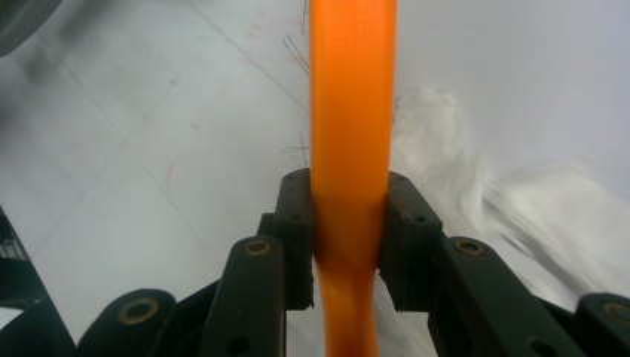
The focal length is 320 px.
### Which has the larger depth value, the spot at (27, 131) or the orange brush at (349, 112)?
spot at (27, 131)

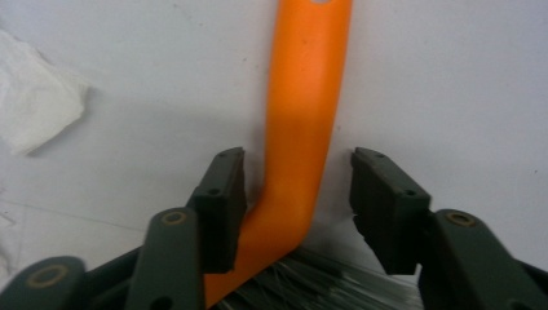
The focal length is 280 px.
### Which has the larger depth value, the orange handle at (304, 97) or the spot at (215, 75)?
spot at (215, 75)

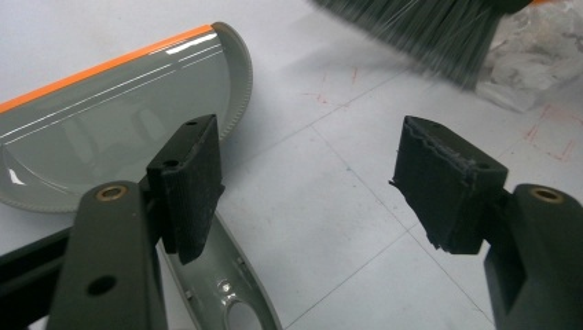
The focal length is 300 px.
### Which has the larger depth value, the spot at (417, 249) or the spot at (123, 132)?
spot at (123, 132)

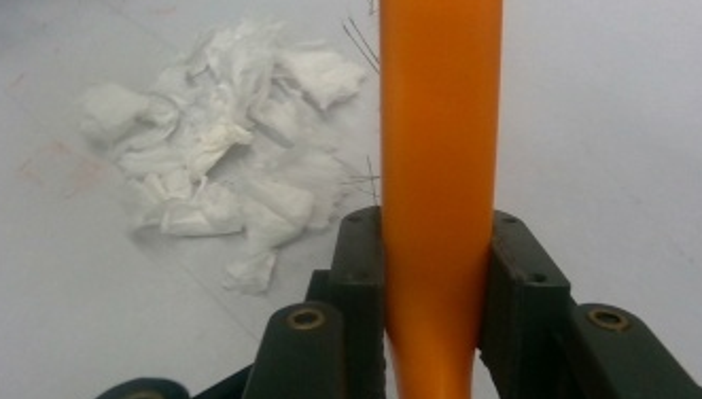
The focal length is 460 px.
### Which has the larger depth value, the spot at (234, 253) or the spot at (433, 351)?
spot at (234, 253)

